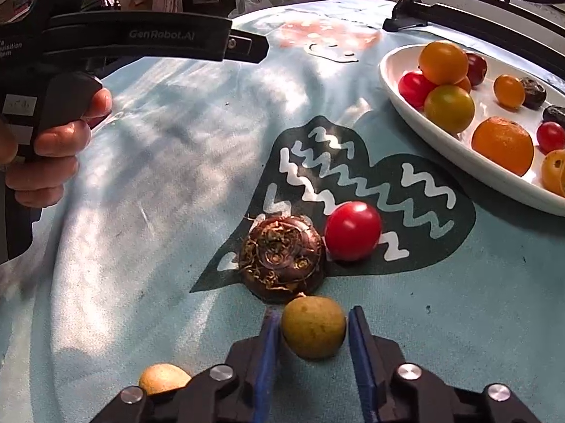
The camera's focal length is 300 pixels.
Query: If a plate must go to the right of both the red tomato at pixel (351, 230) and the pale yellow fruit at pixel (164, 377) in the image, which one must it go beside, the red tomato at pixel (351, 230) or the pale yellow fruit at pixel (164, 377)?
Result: the red tomato
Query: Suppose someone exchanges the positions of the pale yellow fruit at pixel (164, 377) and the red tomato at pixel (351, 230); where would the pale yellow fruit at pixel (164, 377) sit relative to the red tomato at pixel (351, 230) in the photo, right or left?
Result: right
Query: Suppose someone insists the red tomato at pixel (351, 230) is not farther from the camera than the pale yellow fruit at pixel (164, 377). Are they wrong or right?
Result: wrong
